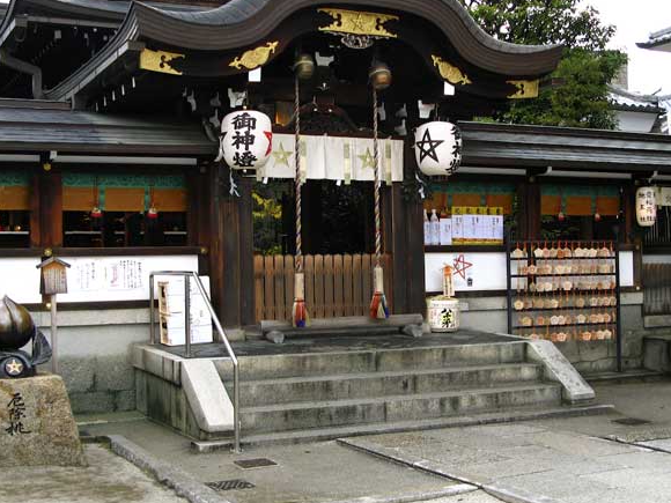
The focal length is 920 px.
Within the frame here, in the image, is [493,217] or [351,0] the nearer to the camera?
[351,0]

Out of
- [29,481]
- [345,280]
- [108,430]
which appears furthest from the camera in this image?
[345,280]

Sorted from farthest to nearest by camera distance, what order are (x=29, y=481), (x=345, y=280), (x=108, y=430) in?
(x=345, y=280), (x=108, y=430), (x=29, y=481)

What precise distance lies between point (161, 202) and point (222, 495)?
6.08 metres

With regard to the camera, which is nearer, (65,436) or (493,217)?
(65,436)

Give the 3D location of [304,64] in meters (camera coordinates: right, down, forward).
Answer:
(-0.42, -2.57, 12.65)

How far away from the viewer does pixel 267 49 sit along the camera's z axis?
12.3m

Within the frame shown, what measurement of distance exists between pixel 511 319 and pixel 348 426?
508cm

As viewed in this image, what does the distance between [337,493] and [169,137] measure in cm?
648

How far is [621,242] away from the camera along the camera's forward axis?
16288 mm

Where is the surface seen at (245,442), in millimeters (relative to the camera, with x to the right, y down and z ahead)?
(-972, 2072, 10027)

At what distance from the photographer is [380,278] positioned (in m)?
13.4

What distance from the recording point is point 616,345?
51.5 ft

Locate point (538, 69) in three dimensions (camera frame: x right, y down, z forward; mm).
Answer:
(3080, -2755, 13932)

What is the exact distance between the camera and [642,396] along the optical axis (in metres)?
13.7

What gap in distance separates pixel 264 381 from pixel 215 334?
2084 mm

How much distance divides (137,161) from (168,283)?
198 cm

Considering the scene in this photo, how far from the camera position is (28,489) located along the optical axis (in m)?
8.51

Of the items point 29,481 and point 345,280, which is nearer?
point 29,481

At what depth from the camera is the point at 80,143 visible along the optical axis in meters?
12.1

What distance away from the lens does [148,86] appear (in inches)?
485

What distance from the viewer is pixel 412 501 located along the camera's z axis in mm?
7810

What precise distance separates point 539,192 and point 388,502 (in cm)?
901
